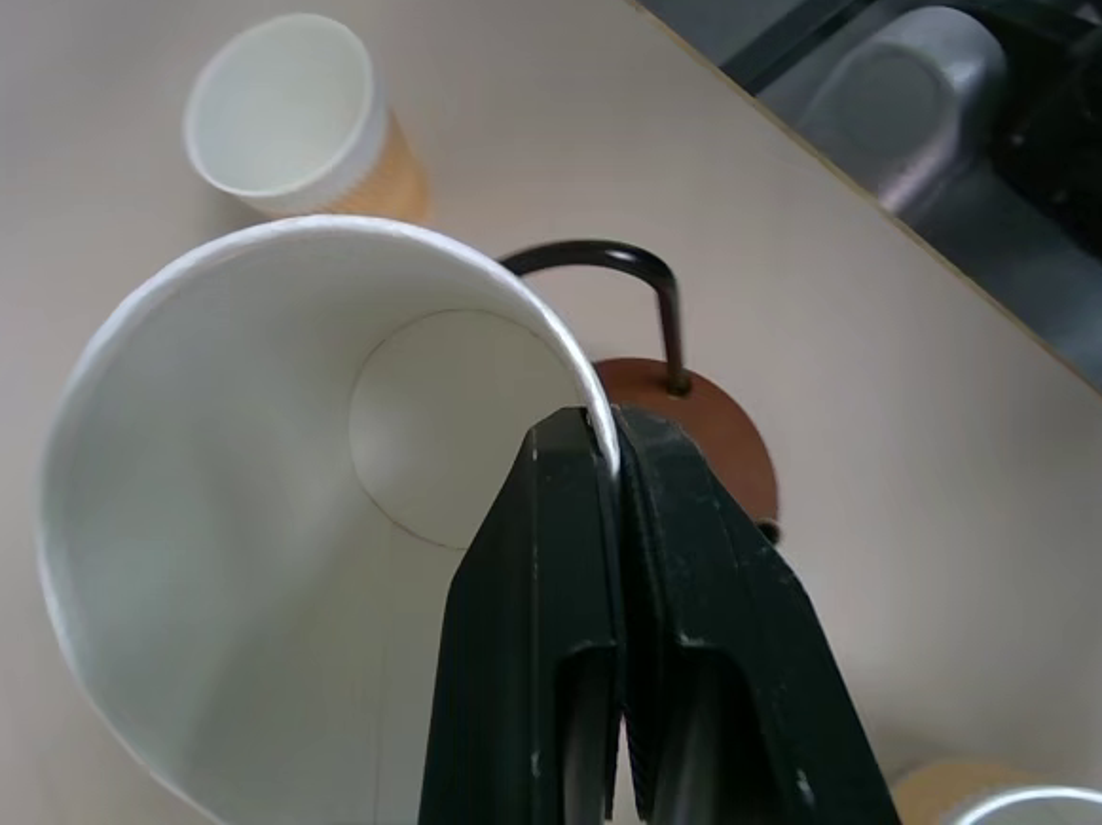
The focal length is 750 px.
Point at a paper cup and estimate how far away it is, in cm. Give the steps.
Pixel: (338, 141)
Edges: (186, 112), (395, 118)
Size in pixels = √((395 - 186)² + (118 - 112)²) = 209 px
Physical size ≈ 7.3 cm
Depth = focal length × physical size / size in pixels = 750 × 7.3 / 209 = 26.2 cm
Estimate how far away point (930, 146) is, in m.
0.39
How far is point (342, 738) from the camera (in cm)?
10.8
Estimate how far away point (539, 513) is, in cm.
6.9
